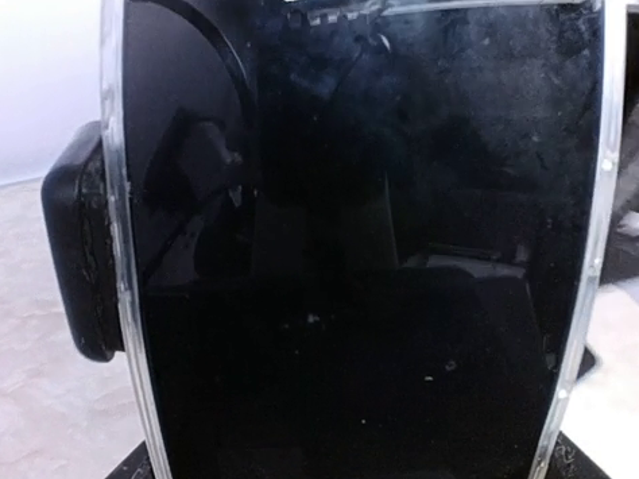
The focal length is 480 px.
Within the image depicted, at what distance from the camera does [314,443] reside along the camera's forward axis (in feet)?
0.244

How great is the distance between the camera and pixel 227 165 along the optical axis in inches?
2.42

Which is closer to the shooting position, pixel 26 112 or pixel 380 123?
pixel 380 123

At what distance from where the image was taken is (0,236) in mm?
429

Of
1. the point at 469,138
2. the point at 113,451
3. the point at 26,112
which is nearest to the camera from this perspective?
the point at 469,138

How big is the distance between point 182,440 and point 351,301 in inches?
1.50

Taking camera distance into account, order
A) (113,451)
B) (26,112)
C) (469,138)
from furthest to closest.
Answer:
(26,112)
(113,451)
(469,138)

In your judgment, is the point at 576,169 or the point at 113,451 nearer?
the point at 576,169

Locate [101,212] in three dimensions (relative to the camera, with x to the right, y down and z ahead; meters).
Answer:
(-0.031, -0.004, 0.063)

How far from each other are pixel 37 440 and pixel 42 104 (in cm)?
38.2

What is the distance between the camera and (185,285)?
0.066m

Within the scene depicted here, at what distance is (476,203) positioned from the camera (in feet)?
0.203

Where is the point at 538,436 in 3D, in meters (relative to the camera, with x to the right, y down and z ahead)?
(0.038, 0.035, 0.072)

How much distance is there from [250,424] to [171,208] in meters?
0.037

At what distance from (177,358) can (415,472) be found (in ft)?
0.147

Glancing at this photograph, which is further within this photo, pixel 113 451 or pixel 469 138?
pixel 113 451

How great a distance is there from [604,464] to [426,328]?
0.432 meters

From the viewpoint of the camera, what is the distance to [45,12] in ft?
1.369

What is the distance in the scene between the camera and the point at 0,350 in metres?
0.338

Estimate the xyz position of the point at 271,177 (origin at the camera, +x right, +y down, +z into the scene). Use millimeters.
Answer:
(-6, -8, 62)

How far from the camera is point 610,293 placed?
1.833 feet

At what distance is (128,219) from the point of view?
0.064 m

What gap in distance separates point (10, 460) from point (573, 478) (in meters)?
0.363
